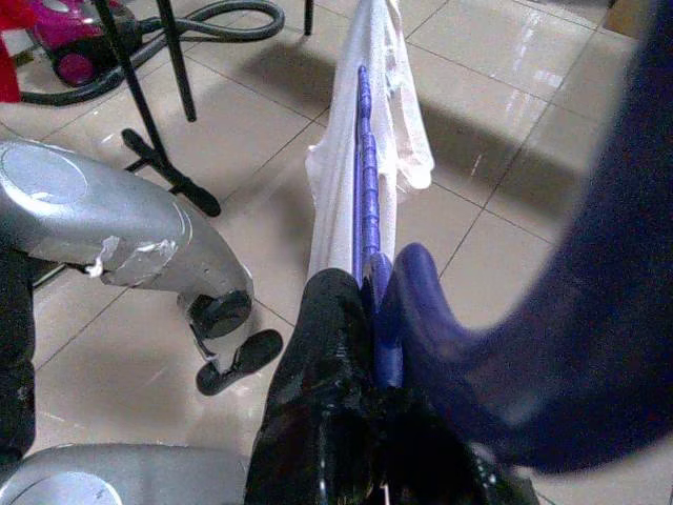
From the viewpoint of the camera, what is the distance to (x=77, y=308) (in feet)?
3.098

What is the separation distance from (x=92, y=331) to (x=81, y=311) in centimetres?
6.7

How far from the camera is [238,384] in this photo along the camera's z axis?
83.9cm

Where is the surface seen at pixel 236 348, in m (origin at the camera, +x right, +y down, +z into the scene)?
(-0.178, 0.178, 0.740)

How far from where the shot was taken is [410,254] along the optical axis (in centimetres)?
7.3

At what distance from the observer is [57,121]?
1.260m

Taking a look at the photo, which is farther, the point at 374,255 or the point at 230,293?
the point at 230,293

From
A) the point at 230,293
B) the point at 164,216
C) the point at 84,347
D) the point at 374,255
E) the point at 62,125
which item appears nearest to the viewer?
the point at 374,255

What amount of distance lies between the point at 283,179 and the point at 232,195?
0.465 feet

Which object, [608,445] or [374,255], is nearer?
[608,445]

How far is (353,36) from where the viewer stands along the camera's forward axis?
0.690 ft

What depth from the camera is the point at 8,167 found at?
0.302m

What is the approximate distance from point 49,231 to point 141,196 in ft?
0.282

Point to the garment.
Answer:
(347, 190)

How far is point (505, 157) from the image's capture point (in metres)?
1.160

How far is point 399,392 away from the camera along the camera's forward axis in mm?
67

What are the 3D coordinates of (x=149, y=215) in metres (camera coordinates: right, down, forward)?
(-0.172, -0.030, 0.385)

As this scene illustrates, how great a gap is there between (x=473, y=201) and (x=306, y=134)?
1.692 ft
